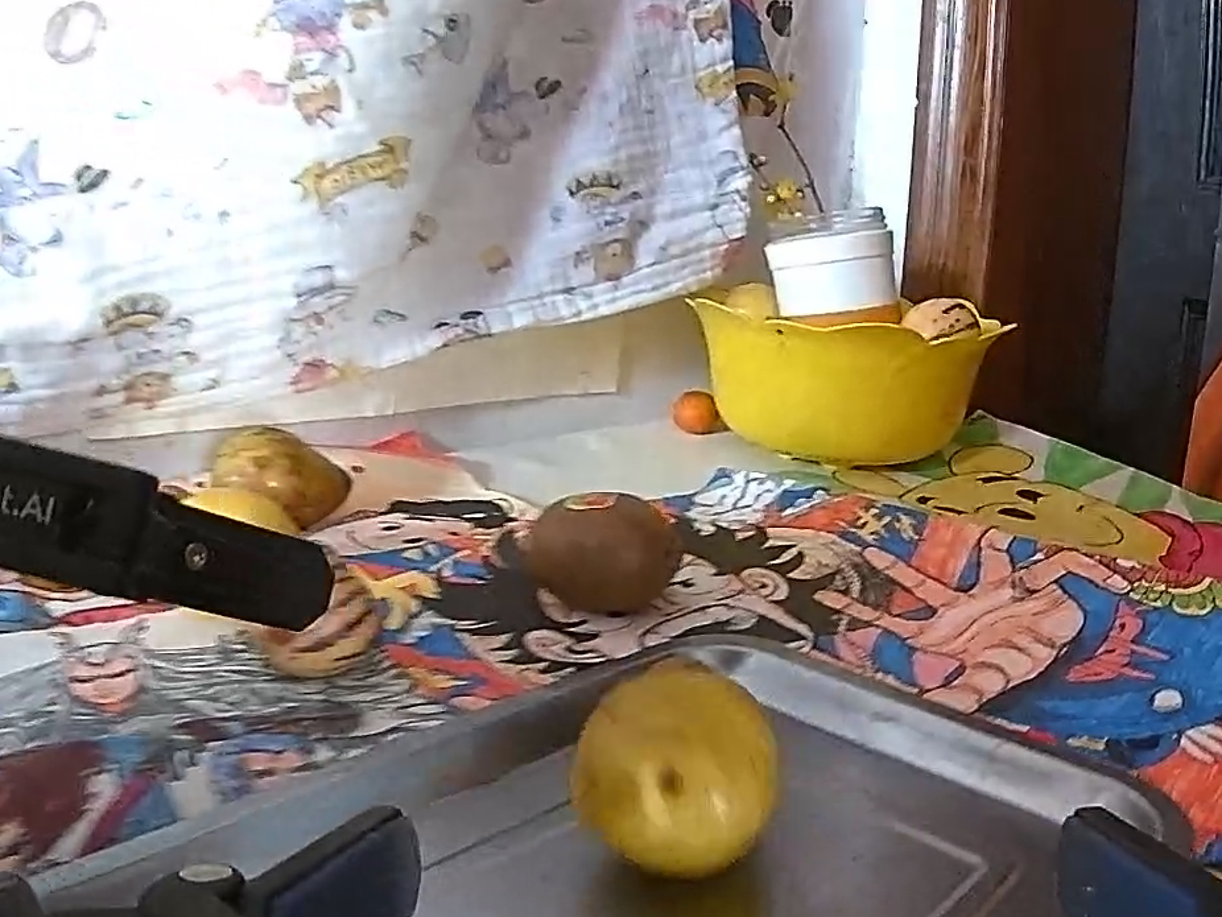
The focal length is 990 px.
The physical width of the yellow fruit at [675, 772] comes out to 55 mm.
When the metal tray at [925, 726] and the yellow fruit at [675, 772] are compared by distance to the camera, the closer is the yellow fruit.
